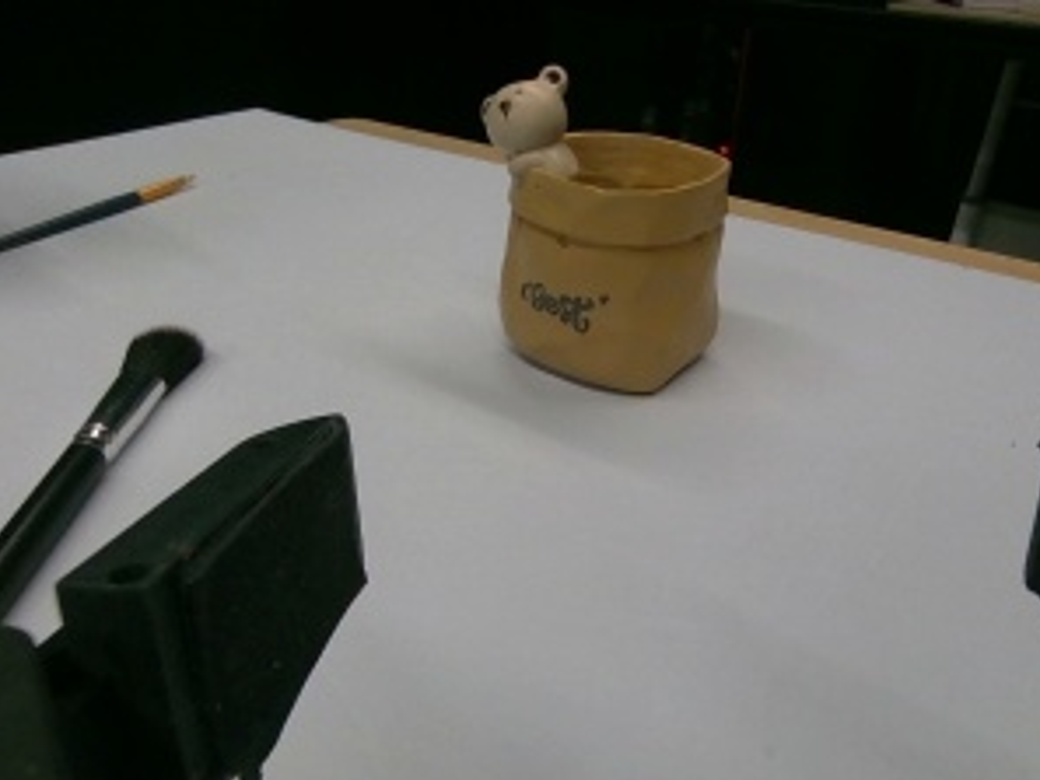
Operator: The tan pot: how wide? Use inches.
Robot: 3.0
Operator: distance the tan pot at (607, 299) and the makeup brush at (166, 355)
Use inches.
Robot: 6.4
